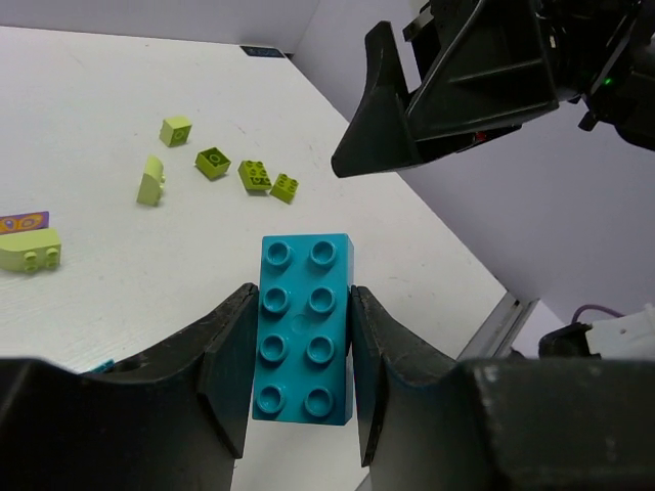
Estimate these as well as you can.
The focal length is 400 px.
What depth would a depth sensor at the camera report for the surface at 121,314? 37.2 cm
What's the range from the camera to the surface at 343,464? 39.1 cm
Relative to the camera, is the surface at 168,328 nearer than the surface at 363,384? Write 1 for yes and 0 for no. 0
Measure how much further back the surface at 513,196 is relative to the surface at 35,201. 33.4 cm
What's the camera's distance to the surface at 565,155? 65.9 cm
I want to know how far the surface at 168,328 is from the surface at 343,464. 21.6 cm
